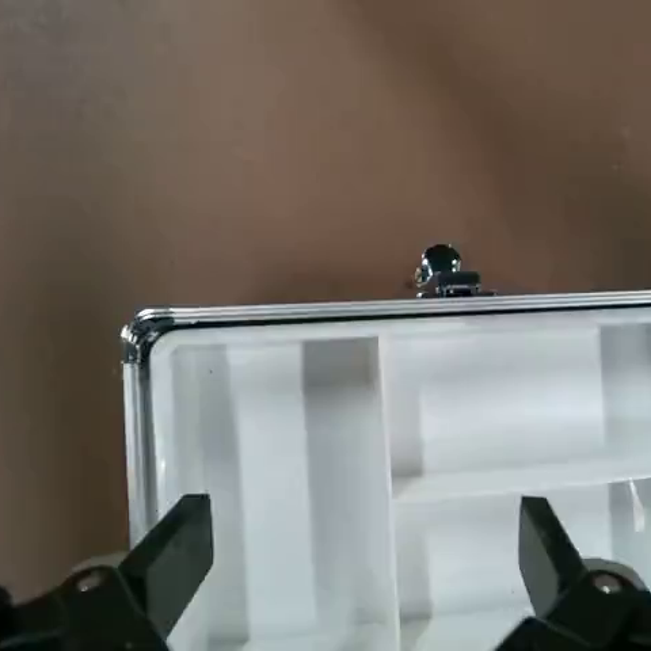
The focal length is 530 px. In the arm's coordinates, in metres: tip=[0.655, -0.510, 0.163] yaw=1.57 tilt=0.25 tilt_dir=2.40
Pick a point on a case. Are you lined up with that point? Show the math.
Case: at (365, 441)
Going straight down, the gripper lands at: (351, 455)
Offset right in the picture ≈ 0.007 m
Offset up in the picture ≈ 0.006 m
Picture right, in the arm's axes = (cos(yaw), sin(yaw)) = (cos(1.57), sin(1.57)) = (0.001, 1.000)
Picture up, in the arm's axes = (-sin(yaw), cos(yaw)) = (-1.000, 0.001)
Move = offset right × picture right + offset up × picture up = 0.007 × (0.001, 1.000) + 0.006 × (-1.000, 0.001) = (-0.006, 0.007) m
Goal = tip + move = (0.655, -0.510) + (-0.006, 0.007) = (0.649, -0.503) m
Length of the move = √((-0.006)² + 0.007²) = 0.009 m
Lined up (within 0.02 m)? 0.009 < 0.02, so yes
